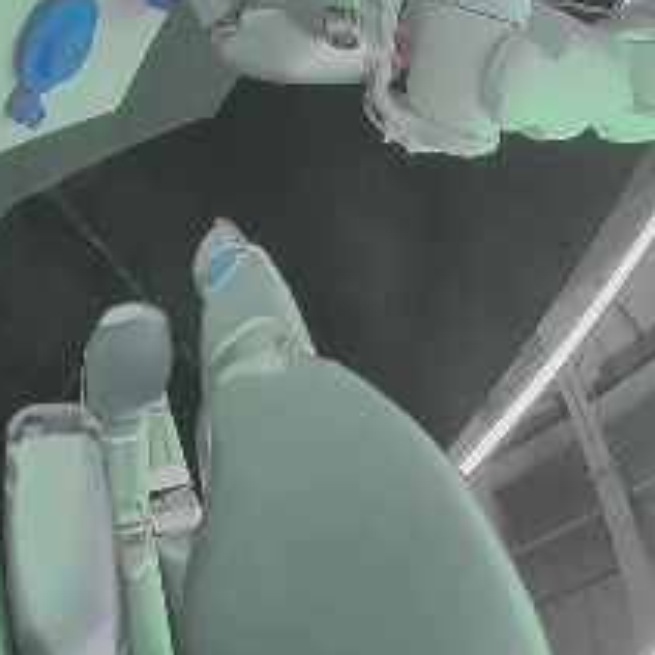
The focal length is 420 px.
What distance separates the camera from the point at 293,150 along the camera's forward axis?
3.603 feet

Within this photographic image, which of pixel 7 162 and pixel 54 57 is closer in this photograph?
pixel 54 57

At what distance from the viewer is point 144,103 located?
0.432 metres

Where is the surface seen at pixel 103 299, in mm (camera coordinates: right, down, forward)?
(-442, -57, 761)

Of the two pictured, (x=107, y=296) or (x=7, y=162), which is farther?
(x=107, y=296)

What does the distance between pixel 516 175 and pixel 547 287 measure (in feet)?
1.090

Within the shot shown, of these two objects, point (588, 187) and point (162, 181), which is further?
point (588, 187)

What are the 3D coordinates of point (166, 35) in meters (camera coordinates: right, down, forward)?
(-0.145, -0.235, 0.360)

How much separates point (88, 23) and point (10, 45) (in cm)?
5.0

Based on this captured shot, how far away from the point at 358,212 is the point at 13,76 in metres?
1.042

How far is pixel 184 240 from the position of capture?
940 mm

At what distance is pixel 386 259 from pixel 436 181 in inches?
9.29

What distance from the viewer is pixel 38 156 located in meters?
0.289

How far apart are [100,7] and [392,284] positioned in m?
1.094

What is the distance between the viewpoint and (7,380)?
590 mm

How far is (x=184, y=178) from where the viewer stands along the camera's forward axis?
3.172 feet

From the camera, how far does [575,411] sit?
2.604 metres

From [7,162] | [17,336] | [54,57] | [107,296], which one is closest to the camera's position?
[54,57]

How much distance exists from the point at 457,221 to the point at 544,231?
0.336 metres

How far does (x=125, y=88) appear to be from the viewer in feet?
1.190

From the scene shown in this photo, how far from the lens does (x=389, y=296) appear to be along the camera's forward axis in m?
1.281

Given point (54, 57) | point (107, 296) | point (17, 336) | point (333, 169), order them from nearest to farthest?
point (54, 57)
point (17, 336)
point (107, 296)
point (333, 169)

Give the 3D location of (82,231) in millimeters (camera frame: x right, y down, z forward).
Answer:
(-474, -169, 732)
